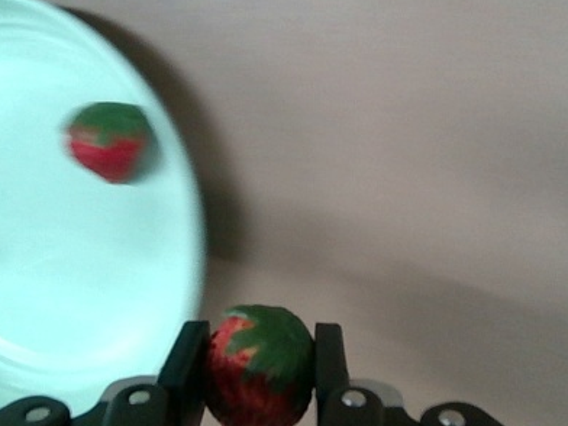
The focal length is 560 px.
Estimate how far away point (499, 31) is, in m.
0.199
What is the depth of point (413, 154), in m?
0.216
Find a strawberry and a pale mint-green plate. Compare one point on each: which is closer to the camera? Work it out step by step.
Strawberry: pixel (258, 393), depth: about 13.1 cm
Pale mint-green plate: pixel (18, 260), depth: about 27.3 cm
Depths: 13.1 < 27.3
Closer to the camera: strawberry
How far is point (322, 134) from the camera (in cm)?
22.4
